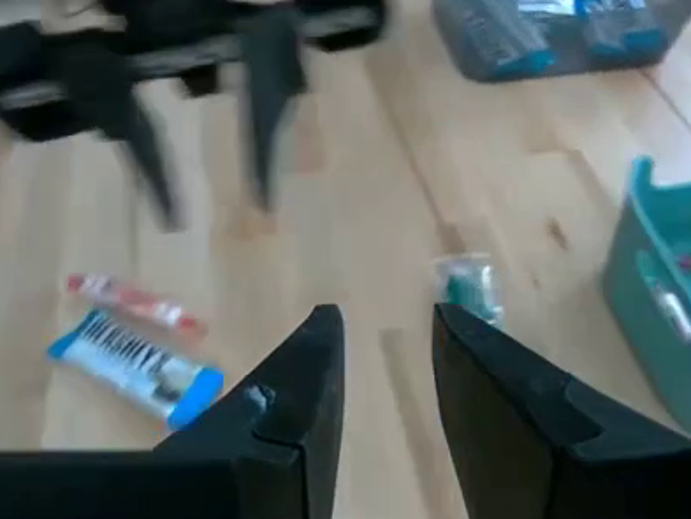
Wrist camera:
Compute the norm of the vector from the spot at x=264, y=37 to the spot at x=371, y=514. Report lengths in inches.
approximately 8.5 inches
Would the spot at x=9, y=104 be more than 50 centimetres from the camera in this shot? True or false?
false
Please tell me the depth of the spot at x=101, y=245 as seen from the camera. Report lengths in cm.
approximately 35.6 centimetres
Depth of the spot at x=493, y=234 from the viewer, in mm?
approximately 358 millimetres
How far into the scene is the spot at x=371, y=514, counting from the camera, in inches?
approximately 10.5 inches
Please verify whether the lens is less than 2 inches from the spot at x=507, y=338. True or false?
false
